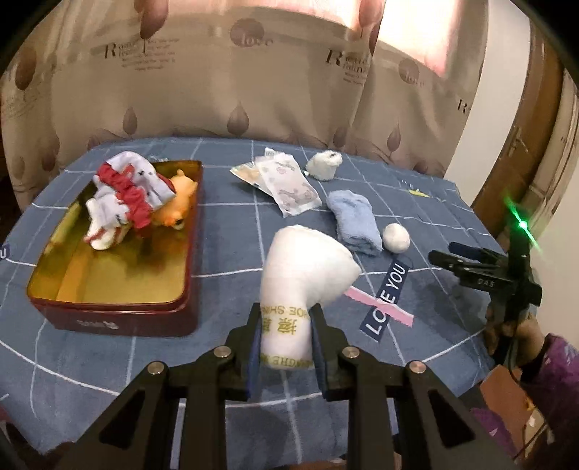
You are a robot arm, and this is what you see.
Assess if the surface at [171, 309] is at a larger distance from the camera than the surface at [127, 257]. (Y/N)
N
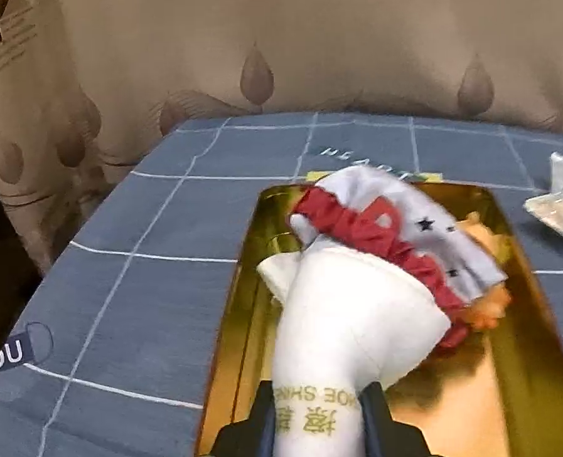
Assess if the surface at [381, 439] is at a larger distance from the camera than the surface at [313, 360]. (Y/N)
N
